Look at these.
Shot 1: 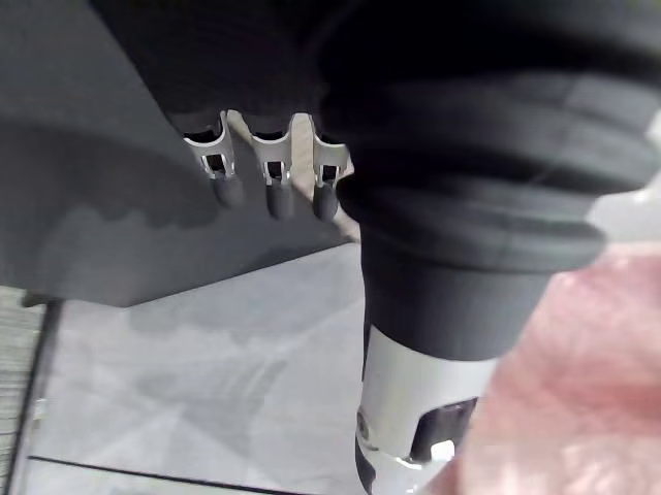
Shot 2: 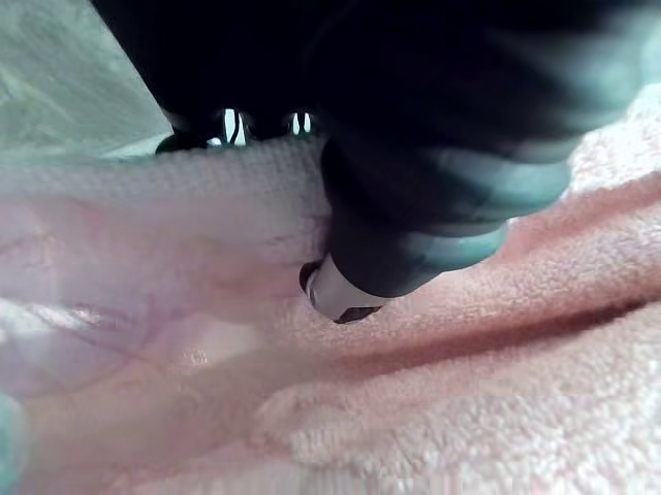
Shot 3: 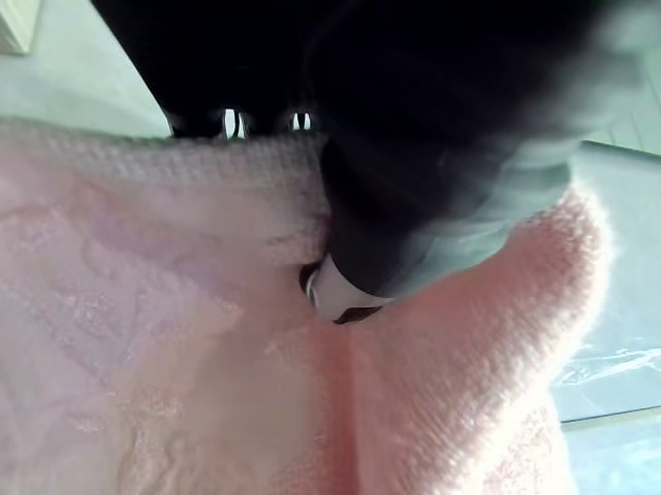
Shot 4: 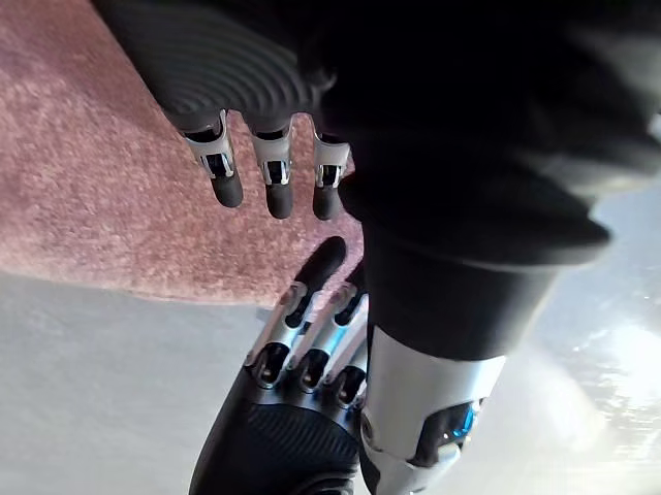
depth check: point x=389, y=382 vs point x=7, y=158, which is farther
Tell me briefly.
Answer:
Point x=7, y=158 is further away.
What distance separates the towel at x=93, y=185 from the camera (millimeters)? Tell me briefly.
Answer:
Depth: 224 millimetres.
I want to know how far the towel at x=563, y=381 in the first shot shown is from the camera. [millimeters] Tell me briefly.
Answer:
About 206 millimetres.
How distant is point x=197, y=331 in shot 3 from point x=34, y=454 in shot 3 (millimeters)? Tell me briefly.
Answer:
About 70 millimetres.
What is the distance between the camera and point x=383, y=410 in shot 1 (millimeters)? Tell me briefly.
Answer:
Maybe 78 millimetres.
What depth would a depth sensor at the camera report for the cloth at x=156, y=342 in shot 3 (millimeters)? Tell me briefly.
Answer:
Around 128 millimetres.
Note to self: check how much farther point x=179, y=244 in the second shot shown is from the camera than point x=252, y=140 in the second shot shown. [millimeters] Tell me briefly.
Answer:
Around 21 millimetres deeper.
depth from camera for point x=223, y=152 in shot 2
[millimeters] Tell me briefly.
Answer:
105 millimetres, roughly.
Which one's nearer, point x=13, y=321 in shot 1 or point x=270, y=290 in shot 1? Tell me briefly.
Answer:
Point x=270, y=290 in shot 1 is closer.
